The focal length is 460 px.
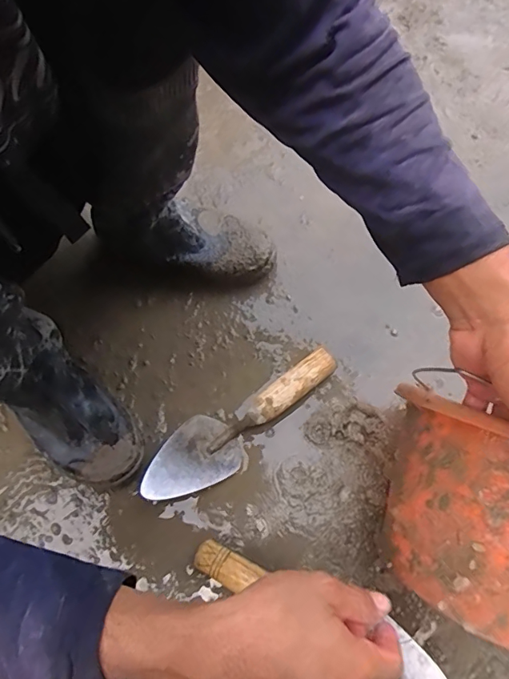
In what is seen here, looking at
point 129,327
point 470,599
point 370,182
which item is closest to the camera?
point 370,182

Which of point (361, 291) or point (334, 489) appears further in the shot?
point (361, 291)

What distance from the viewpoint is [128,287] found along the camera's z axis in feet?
2.09

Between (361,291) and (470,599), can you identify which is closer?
(470,599)

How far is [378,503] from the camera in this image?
0.52m

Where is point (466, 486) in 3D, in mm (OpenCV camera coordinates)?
(164, 114, 353)

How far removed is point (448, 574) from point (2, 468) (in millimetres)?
511

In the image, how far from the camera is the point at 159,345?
24.02 inches

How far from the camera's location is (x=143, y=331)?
619 mm

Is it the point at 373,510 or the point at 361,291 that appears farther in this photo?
the point at 361,291

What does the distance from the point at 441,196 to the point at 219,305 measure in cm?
37.9

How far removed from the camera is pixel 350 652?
264 mm

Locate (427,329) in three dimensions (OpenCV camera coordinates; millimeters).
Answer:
(224, -13, 590)

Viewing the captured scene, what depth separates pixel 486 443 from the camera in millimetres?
345

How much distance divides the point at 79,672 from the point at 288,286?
486 mm

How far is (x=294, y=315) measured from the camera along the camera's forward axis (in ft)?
2.02

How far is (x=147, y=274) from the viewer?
25.19 inches

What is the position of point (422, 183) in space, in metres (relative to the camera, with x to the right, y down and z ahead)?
(0.106, -0.097, 0.286)

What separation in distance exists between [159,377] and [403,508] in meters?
0.33

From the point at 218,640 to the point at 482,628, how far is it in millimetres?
227

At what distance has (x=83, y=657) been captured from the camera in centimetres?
24.3

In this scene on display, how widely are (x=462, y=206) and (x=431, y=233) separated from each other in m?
0.02

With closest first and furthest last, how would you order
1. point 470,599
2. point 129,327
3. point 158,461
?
point 470,599 → point 158,461 → point 129,327
